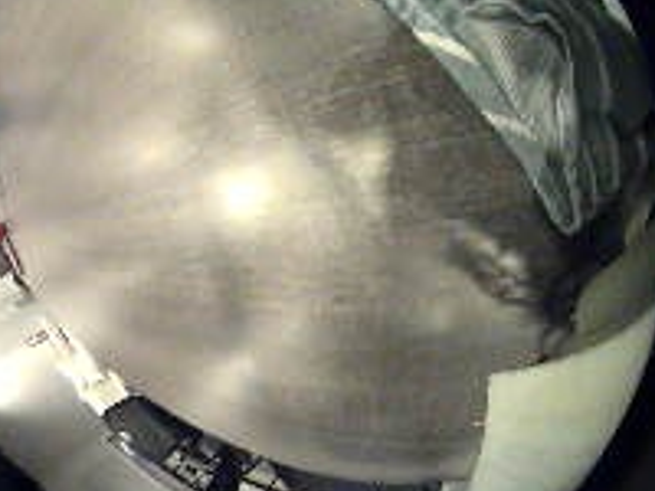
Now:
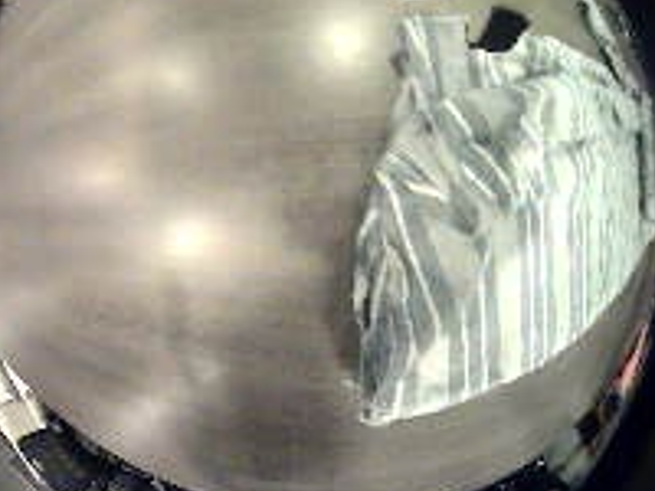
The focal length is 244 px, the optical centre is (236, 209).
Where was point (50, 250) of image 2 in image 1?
[43, 162]
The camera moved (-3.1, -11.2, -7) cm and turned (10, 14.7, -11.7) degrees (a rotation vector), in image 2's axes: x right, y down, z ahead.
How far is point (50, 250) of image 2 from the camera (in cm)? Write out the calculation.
Match in image 1: (43, 162)
Lens distortion: too large to triangulate
Estimated depth ≈ 24.0 cm
